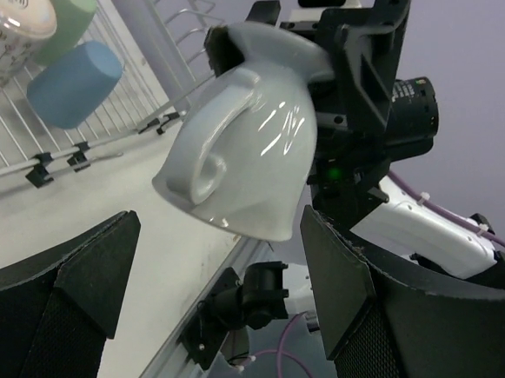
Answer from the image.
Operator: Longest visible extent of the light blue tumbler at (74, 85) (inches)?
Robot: I'd put the light blue tumbler at (74, 85) at 4.8 in.
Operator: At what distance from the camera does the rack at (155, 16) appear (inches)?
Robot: Depth: 18.1 in.
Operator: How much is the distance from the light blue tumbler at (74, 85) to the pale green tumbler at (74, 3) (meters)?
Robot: ~0.103 m
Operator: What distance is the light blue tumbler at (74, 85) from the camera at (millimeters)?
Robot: It's roughly 400 mm from the lens.
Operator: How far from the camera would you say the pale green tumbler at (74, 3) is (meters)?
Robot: I'd estimate 0.406 m.
